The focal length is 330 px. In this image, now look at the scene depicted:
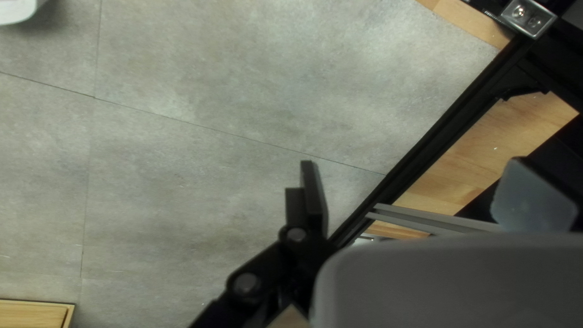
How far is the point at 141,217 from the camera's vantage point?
0.38m

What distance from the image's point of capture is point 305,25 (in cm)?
24.1

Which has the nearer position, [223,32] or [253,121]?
[223,32]

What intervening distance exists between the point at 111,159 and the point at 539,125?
0.44 meters

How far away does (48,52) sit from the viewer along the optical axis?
0.23m

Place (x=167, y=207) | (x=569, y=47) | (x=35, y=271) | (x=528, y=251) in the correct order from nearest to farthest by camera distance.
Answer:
(x=528, y=251), (x=569, y=47), (x=167, y=207), (x=35, y=271)

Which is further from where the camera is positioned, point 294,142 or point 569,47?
point 294,142

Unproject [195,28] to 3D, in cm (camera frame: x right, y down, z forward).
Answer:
(-6.7, -9.9, 23.4)

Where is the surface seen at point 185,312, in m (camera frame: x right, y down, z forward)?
(-0.183, 0.255, 0.573)

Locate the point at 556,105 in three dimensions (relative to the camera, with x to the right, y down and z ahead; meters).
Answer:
(0.271, -0.062, 0.332)

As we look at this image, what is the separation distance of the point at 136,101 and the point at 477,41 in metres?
0.28

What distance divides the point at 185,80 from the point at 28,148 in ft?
0.53

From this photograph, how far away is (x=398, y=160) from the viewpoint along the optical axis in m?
0.36

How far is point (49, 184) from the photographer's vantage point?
1.064 feet

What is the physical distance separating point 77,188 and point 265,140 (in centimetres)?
19.8

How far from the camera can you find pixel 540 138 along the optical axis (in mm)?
364

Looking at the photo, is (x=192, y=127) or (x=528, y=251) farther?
(x=192, y=127)

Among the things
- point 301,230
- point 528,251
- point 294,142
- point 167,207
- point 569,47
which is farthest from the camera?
point 167,207

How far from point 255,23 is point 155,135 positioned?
137 millimetres

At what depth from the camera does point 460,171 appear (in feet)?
1.28

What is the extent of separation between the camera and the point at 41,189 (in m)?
0.33

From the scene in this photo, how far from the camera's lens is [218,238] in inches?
16.72

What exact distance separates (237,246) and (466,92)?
0.33 metres
